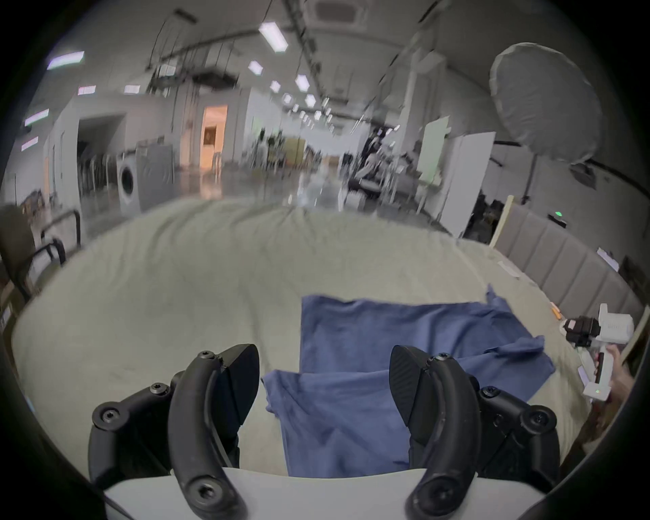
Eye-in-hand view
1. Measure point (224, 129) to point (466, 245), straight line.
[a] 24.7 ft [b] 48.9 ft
a
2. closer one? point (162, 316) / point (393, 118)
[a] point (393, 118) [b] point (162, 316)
b
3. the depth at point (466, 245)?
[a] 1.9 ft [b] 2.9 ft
b
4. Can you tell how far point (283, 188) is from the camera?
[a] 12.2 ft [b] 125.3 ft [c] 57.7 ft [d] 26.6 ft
a
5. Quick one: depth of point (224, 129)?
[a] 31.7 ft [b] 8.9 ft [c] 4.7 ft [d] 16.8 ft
d
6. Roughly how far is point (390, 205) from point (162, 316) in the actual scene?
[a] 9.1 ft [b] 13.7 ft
b
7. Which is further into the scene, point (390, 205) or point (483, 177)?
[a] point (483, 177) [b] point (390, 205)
b
